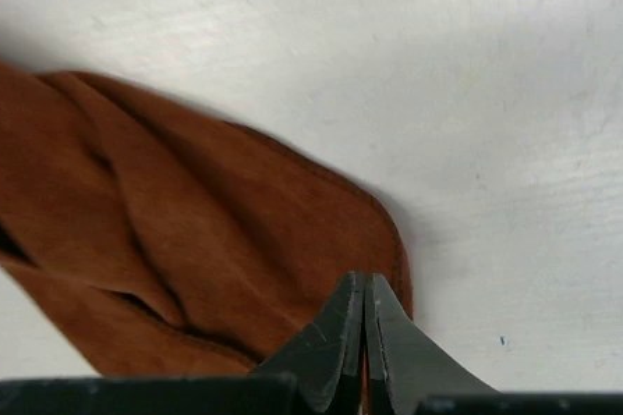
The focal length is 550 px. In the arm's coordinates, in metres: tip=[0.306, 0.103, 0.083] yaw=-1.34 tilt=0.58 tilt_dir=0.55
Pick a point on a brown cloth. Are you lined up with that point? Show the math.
Brown cloth: at (173, 238)
Where the gripper would land: (409, 196)
Offset right in the picture ≈ -0.099 m
Offset up in the picture ≈ -0.019 m
Picture right, in the arm's axes = (cos(yaw), sin(yaw)) = (cos(-1.34), sin(-1.34)) = (0.229, -0.973)
Picture up, in the arm's axes = (-sin(yaw), cos(yaw)) = (0.973, 0.229)
Move = offset right × picture right + offset up × picture up = -0.099 × (0.229, -0.973) + (-0.019) × (0.973, 0.229) = (-0.041, 0.092) m
Goal = tip + move = (0.306, 0.103) + (-0.041, 0.092) = (0.265, 0.195) m
Length of the move = √((-0.041)² + 0.092²) = 0.101 m
Lined up (within 0.02 m)? 0.101 ≥ 0.02, so no
